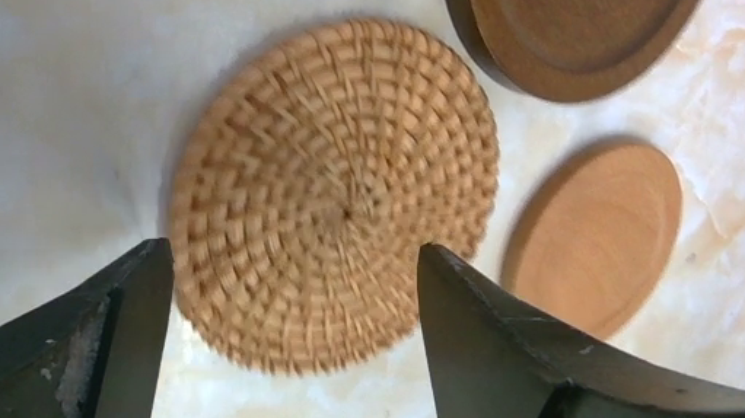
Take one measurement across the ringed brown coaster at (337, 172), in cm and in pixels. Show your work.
Physical size ≈ 10.6 cm
Edge pixels: (212, 345), (444, 46)
Apparent size = √((444 - 212)² + (345 - 46)²) = 378 px
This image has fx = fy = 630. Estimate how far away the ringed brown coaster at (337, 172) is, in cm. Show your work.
Depth = focal length × physical size / apparent size = 630 × 10.6 / 378 = 17.7 cm
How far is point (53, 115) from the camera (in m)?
0.141
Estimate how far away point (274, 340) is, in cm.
18.4
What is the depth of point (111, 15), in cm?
14.0
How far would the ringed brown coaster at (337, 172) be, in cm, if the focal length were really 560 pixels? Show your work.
Depth = focal length × physical size / apparent size = 560 × 10.6 / 378 = 15.7 cm
